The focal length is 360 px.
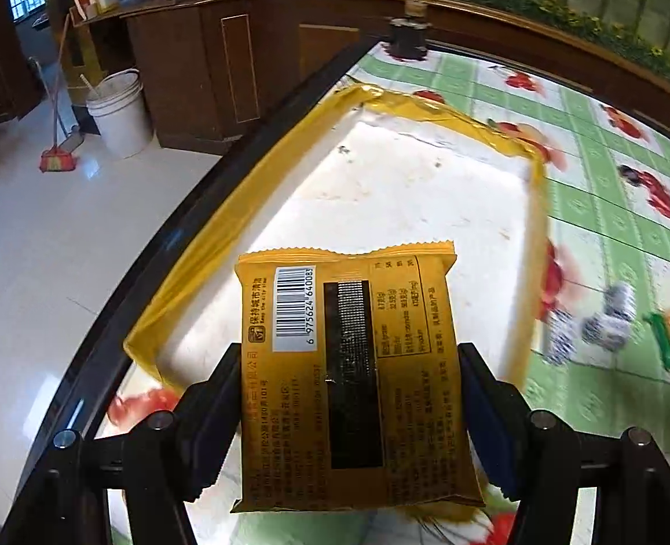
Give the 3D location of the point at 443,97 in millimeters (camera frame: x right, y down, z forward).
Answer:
(133, -217, 391)

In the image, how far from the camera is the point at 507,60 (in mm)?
948

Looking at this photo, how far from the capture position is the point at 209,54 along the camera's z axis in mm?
1126

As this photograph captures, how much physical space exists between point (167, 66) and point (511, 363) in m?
1.577

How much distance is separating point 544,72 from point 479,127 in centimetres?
102.7

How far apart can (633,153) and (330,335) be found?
0.525 meters

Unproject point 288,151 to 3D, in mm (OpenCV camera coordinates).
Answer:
(-35, -87, 247)

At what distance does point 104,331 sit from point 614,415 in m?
0.346

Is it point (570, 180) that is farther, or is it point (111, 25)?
point (111, 25)

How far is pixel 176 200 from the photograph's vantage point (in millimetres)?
1366

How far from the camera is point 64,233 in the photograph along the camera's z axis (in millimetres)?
1276

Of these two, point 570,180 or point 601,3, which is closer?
point 570,180

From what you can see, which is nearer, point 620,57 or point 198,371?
point 198,371

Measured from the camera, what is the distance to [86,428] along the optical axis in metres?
0.160

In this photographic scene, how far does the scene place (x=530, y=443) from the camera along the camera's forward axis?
67mm

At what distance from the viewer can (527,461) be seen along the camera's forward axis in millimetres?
63

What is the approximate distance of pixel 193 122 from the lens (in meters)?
1.405
